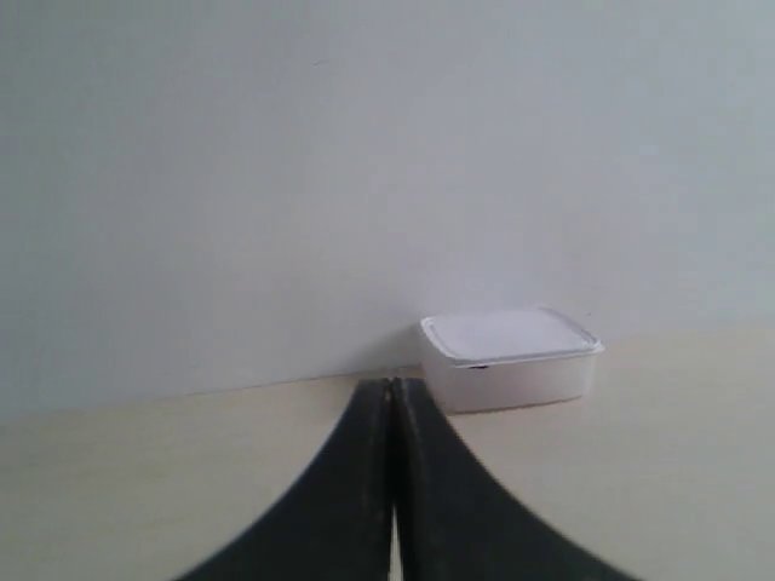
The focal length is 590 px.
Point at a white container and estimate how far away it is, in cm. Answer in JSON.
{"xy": [517, 357], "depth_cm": 62.6}
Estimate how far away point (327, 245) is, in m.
0.668
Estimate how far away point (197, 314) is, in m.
0.656
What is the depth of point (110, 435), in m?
0.595
